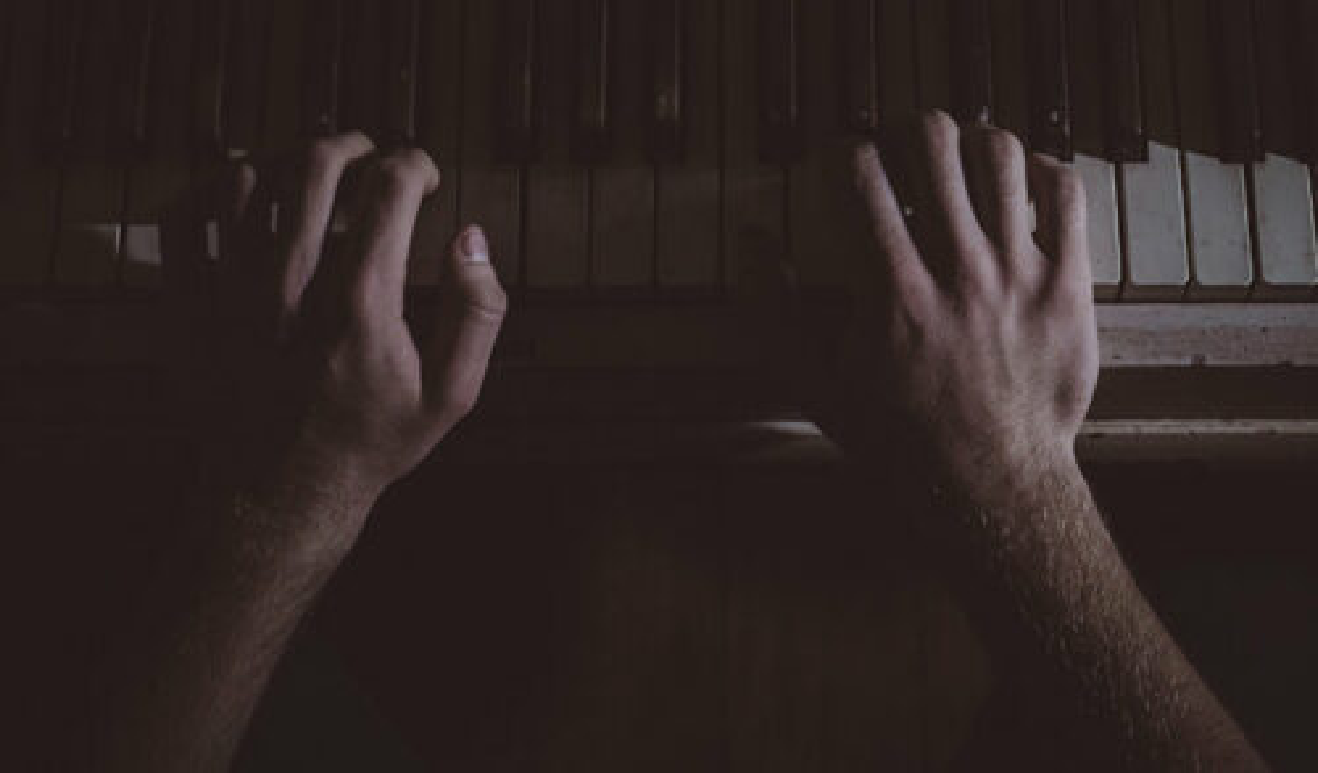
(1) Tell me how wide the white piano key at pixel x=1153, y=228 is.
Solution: 20 millimetres
